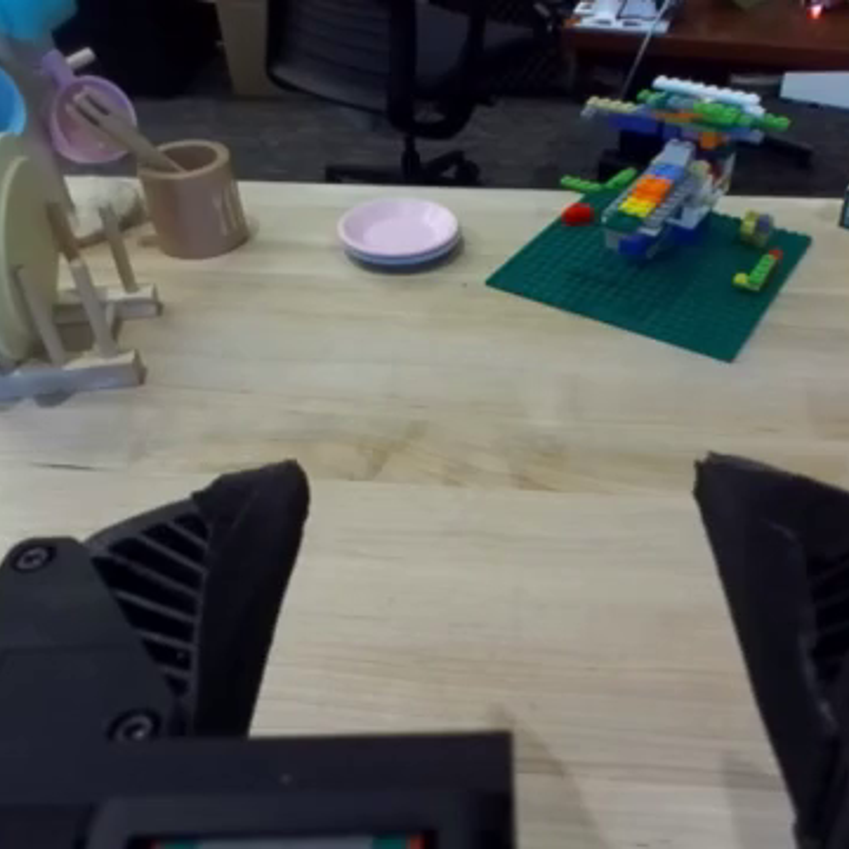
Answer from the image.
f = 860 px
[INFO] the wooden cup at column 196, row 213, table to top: 0.06 m
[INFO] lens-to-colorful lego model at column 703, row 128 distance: 0.50 m
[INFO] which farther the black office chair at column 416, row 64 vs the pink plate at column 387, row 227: The black office chair
